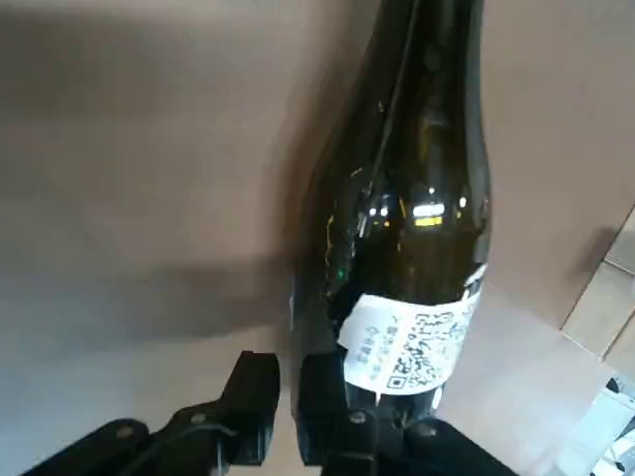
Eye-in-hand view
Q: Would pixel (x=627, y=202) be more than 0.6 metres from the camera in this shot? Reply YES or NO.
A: NO
